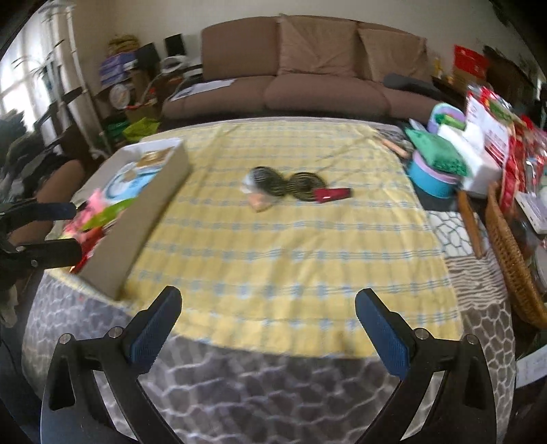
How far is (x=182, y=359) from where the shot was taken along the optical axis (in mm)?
178

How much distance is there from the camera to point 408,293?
0.200 m

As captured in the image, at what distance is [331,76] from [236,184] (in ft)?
3.983

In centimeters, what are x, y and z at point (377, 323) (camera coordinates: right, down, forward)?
(4.9, 4.4, 7.9)

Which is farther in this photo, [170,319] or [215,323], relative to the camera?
[215,323]

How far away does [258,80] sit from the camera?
3.555 feet

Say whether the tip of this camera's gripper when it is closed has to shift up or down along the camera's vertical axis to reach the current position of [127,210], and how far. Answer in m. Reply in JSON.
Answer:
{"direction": "up", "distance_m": 0.058}

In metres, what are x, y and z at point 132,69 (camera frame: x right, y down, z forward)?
(-1.156, -1.327, 1.115)

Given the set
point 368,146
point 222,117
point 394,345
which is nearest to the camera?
point 394,345

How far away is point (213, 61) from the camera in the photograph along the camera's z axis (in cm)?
122.0

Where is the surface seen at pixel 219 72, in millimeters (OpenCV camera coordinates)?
(-378, -1176, 1265)

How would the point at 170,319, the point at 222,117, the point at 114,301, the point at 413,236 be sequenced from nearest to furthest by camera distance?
the point at 170,319, the point at 114,301, the point at 413,236, the point at 222,117

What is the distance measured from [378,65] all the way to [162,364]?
1747mm

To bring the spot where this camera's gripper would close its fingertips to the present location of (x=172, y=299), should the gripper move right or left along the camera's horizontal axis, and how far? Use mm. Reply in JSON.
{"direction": "left", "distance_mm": 49}

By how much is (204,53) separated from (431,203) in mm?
1788

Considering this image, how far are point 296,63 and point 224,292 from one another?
1461 millimetres

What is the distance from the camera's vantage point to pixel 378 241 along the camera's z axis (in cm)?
25.5

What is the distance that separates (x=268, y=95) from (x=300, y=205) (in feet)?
2.888

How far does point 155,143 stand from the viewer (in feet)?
1.215

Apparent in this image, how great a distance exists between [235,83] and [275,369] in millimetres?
1301

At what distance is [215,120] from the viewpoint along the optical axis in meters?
1.012

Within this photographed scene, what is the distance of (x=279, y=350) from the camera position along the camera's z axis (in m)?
0.181

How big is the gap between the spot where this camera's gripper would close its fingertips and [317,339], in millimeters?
106

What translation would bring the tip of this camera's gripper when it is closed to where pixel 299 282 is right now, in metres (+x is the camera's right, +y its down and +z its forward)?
(0.034, 0.027, 0.102)

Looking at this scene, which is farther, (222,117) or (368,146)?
(222,117)

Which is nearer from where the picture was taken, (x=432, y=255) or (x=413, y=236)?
(x=432, y=255)

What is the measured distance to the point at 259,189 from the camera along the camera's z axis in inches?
12.64
